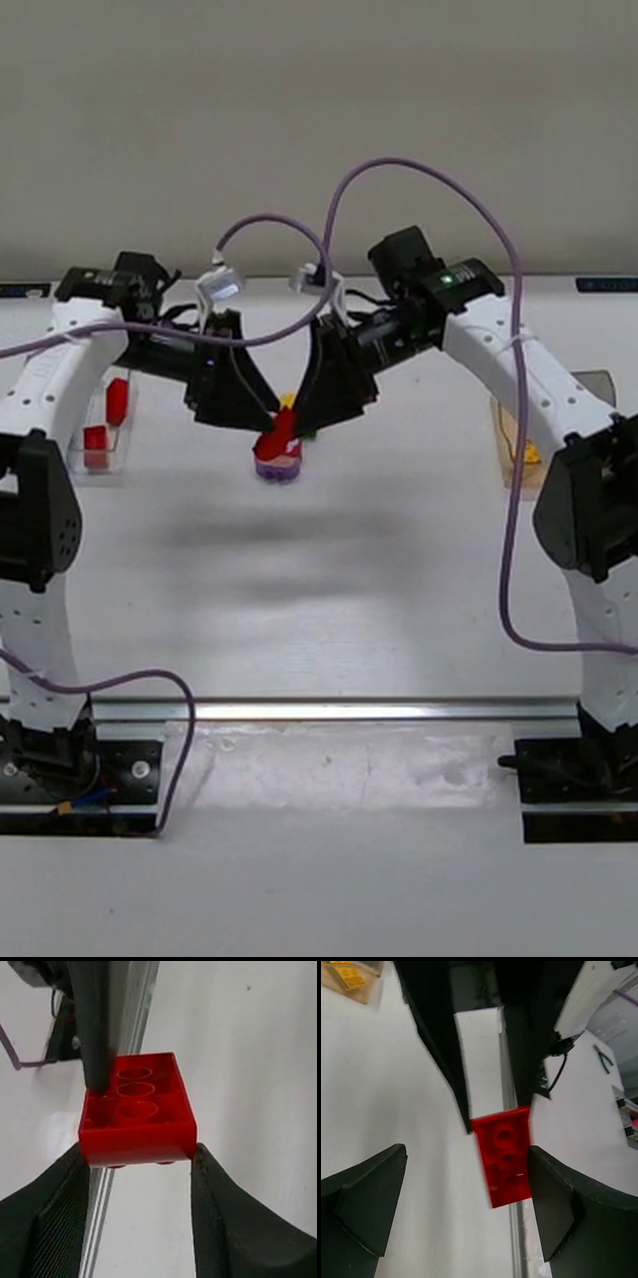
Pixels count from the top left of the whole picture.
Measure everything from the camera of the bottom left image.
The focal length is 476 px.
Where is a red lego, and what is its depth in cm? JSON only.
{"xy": [138, 1107], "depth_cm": 14.4}
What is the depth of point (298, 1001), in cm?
41.2
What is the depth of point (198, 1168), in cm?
12.3
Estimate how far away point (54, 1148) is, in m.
0.53
